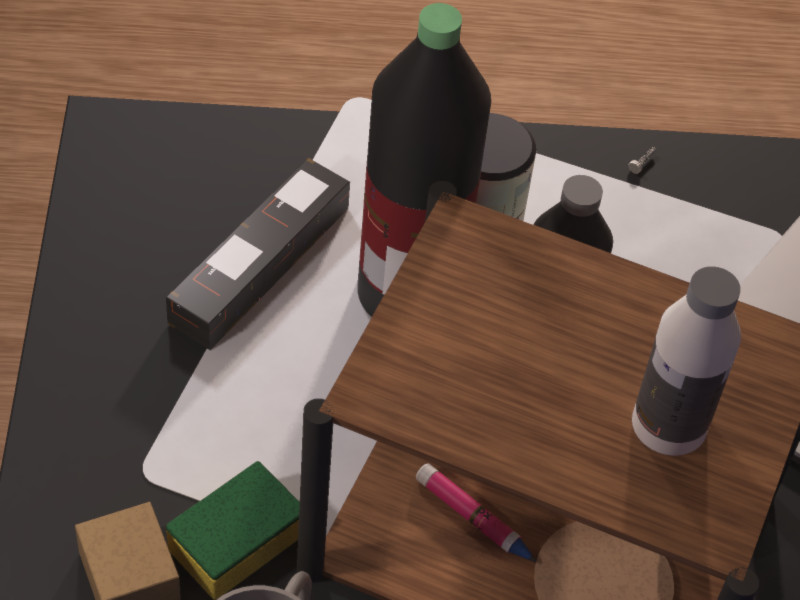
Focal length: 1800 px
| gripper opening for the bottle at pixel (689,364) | 5 cm. |
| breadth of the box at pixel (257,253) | 5 cm. |
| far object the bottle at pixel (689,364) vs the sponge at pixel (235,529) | The sponge. |
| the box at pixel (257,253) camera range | 147 cm. |
